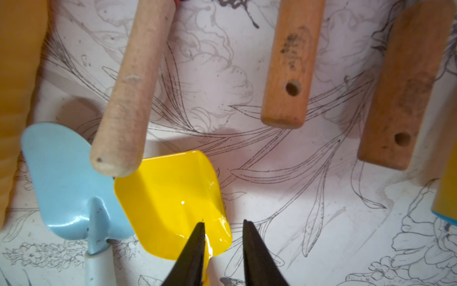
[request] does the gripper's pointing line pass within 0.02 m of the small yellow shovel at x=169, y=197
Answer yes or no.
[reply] no
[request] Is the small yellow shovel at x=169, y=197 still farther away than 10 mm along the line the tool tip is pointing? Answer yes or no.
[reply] yes
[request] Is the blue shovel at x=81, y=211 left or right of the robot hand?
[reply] left
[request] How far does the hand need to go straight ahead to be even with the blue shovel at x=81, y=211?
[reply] ~25 mm
